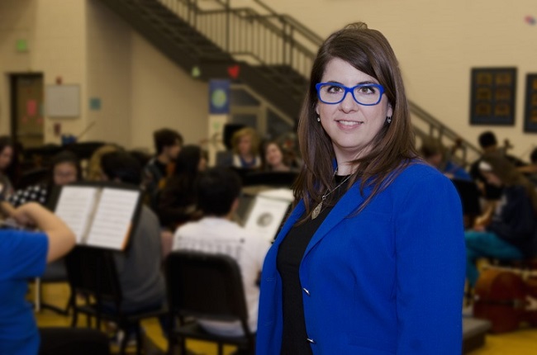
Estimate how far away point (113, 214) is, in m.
3.957
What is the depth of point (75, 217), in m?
4.109
